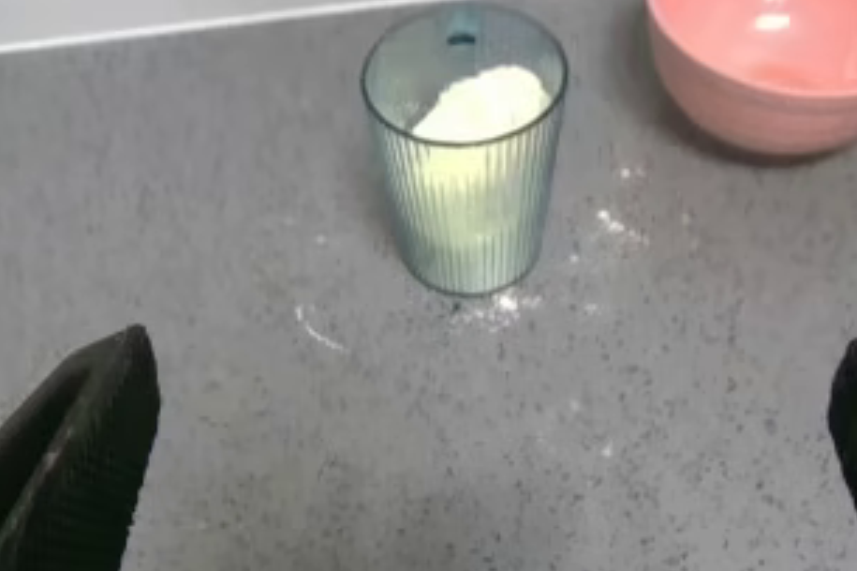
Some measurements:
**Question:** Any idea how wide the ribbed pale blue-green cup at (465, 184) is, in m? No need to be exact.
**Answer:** About 0.07 m

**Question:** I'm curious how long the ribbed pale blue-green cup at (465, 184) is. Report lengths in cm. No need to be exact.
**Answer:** About 13 cm

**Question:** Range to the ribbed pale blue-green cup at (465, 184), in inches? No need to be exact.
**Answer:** About 14 in

